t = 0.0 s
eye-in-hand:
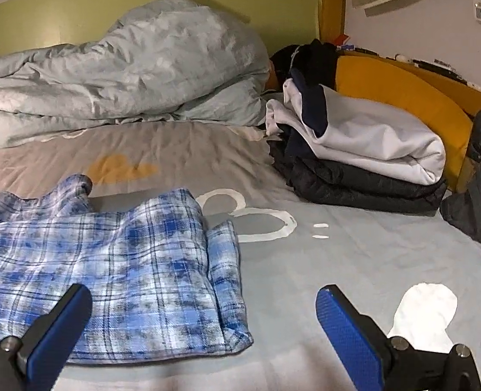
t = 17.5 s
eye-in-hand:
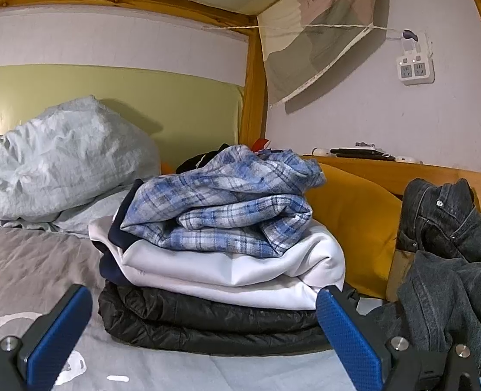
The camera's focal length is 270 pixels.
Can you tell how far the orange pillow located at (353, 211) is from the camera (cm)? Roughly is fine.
40 centimeters.
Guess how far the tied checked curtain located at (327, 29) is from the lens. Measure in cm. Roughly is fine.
64 centimeters.
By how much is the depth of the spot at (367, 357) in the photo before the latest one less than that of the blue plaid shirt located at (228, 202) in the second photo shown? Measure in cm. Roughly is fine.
18 centimeters.
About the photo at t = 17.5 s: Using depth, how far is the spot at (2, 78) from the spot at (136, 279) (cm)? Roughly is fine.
105 centimeters.
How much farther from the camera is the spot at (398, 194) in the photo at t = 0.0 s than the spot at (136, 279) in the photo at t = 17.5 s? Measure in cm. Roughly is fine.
12 centimeters.
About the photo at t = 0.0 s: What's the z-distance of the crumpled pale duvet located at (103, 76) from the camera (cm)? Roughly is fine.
59 centimeters.
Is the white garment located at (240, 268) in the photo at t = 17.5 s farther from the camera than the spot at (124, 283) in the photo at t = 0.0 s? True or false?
True.
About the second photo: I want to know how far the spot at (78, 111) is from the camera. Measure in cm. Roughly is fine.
53 centimeters.
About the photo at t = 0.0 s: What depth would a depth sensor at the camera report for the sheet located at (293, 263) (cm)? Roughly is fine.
27 centimeters.
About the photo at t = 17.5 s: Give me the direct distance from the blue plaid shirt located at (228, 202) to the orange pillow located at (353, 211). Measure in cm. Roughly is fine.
25 centimeters.
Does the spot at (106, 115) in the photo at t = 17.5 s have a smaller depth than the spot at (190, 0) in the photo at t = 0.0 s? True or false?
True.
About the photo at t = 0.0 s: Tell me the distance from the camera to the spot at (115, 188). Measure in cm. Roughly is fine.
38 centimeters.
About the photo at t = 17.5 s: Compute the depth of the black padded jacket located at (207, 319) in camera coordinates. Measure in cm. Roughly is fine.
22 centimeters.
